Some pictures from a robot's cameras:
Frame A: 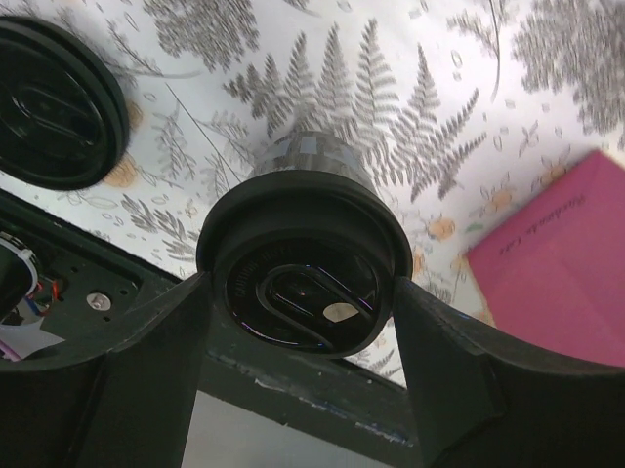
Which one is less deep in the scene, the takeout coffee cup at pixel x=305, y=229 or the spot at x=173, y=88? The takeout coffee cup at pixel x=305, y=229
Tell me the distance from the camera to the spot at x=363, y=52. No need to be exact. About 0.21 m
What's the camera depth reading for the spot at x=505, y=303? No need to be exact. About 0.23 m
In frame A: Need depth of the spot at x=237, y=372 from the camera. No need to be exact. About 0.38 m
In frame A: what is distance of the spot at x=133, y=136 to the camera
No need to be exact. About 0.24 m
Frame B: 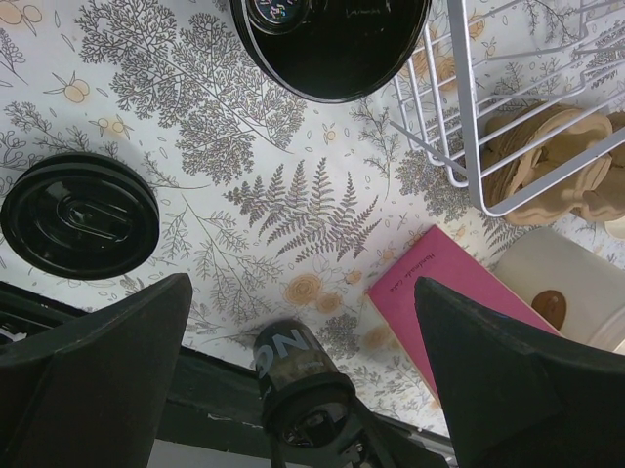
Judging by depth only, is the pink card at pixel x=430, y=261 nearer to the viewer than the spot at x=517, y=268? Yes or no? Yes
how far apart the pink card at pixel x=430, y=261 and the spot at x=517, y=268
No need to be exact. About 0.15 m
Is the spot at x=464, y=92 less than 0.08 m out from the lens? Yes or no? No
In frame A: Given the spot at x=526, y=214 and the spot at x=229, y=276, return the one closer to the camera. The spot at x=229, y=276
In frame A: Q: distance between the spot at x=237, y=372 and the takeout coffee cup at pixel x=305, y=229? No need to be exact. About 0.29 m
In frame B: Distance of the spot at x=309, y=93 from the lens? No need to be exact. About 0.17 m
